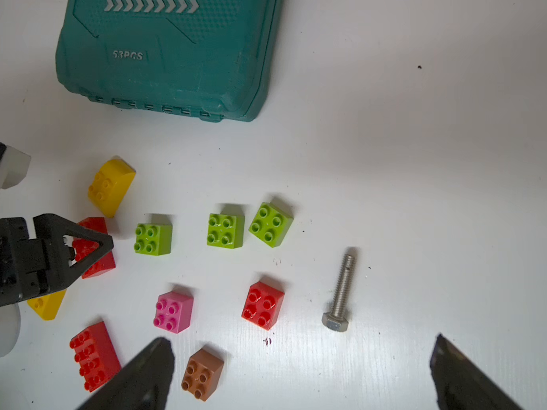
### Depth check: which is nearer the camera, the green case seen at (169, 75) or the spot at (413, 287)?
spot at (413, 287)

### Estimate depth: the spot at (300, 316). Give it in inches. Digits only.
10.6

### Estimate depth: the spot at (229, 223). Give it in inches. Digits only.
10.9

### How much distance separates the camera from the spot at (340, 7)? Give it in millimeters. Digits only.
273

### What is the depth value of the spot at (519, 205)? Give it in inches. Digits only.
8.2

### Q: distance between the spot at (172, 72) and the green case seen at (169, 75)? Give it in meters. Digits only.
0.004

